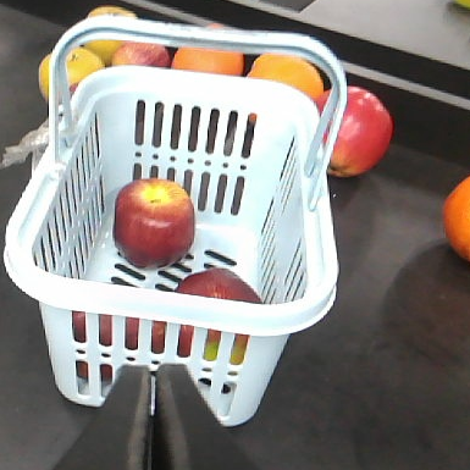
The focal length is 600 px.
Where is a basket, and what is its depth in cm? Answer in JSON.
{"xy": [167, 307], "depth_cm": 31.9}
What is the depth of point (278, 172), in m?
0.53
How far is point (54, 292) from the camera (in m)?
0.32
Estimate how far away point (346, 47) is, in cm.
79.7
